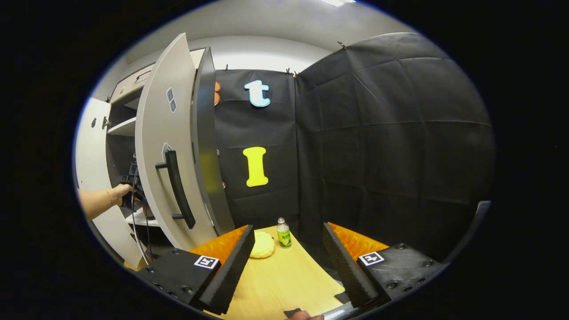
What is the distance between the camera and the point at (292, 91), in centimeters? 121.8cm
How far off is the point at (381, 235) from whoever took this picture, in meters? 0.587m
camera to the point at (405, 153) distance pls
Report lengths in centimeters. 47.3cm
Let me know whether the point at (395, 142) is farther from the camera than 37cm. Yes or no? Yes
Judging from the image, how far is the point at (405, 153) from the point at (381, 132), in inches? 6.6in
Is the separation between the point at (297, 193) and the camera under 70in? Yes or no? Yes
